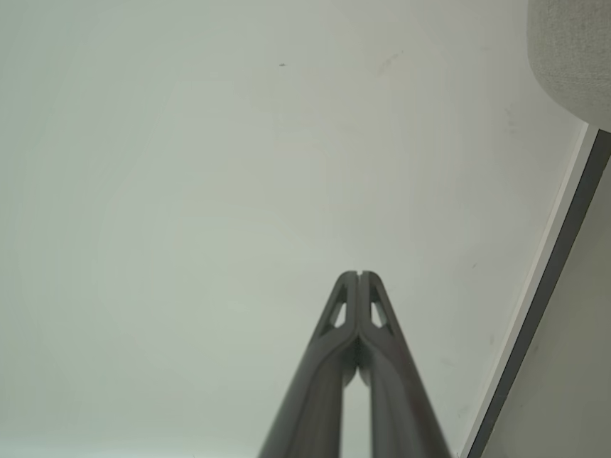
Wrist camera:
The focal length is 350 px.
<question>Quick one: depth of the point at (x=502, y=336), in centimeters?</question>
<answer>Looks like 75.2 centimeters.</answer>
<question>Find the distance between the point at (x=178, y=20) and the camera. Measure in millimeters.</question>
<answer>Roughly 569 millimeters.</answer>
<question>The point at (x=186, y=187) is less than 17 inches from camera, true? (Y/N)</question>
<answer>N.</answer>
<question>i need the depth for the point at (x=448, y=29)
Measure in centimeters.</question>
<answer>52.5 centimeters, roughly.</answer>
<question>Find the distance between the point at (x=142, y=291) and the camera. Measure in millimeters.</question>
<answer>The depth is 782 millimeters.</answer>
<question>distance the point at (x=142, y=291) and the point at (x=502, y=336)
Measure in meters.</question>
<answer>They're about 0.818 meters apart.</answer>
